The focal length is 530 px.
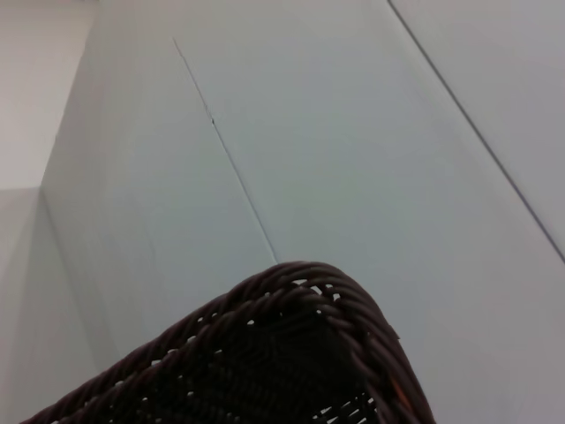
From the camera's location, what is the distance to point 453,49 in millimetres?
601

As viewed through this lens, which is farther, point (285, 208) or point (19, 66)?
point (19, 66)

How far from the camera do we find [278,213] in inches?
32.74

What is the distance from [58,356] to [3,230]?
0.391 m

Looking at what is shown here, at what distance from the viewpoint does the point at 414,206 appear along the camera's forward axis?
2.121 feet

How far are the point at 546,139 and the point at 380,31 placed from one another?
25.1 cm

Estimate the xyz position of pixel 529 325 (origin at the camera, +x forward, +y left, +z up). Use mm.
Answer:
(555, -247, -115)

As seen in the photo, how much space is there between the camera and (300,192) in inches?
31.26

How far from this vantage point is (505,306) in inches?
22.48

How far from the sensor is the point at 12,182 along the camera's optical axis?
1579 millimetres

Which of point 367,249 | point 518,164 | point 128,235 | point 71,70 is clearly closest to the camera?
point 518,164

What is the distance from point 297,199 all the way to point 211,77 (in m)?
0.317

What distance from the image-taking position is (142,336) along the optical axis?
1188 millimetres

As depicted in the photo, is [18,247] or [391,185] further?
[18,247]

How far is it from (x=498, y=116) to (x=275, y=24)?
39.7 cm

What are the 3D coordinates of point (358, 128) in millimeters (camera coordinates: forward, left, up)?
(705, -93, 112)

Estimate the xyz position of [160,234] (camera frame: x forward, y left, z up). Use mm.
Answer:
(1121, 269, -44)

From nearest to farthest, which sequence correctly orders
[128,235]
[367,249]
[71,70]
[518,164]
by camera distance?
1. [518,164]
2. [367,249]
3. [128,235]
4. [71,70]

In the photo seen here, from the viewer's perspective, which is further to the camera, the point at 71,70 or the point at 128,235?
the point at 71,70

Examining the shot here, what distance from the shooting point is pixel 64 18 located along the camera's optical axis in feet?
5.174

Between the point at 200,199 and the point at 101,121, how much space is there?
20.21 inches

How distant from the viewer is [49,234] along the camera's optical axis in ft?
5.285

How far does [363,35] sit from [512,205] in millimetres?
292
